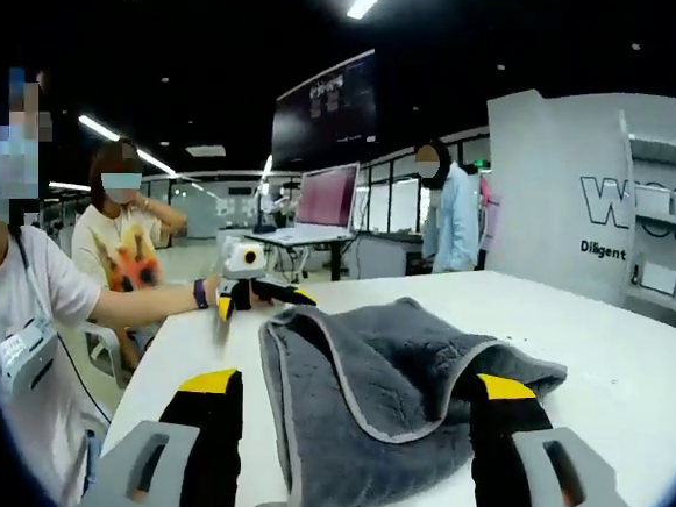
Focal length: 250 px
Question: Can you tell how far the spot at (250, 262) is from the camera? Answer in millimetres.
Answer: Approximately 441 mm.

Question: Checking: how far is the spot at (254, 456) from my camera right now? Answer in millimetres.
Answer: 145 mm.

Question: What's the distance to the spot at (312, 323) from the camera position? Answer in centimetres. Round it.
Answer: Maybe 34 cm.

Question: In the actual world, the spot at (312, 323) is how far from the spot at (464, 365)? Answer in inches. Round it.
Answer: Roughly 9 in.

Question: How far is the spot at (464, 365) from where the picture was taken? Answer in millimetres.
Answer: 154 mm.

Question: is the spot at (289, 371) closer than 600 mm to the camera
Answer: Yes.

